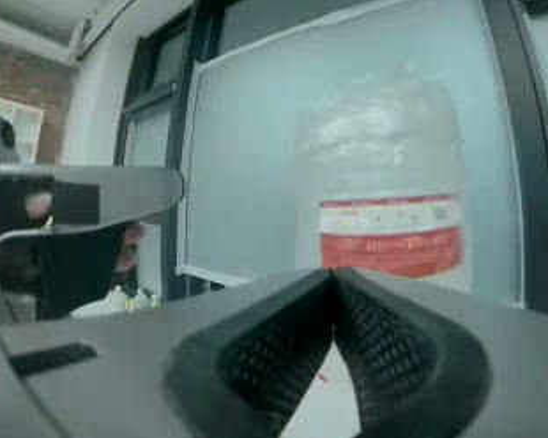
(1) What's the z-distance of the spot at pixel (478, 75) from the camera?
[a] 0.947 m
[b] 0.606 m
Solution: [b]
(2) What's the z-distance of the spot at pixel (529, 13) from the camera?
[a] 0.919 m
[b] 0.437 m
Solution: [b]
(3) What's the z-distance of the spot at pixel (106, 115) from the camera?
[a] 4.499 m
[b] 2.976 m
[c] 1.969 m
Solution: [c]
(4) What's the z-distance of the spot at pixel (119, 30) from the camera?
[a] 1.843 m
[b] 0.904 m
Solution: [a]
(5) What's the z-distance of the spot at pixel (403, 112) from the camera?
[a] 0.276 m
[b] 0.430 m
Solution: [a]
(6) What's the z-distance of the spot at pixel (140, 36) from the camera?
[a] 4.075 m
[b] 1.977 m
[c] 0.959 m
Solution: [b]
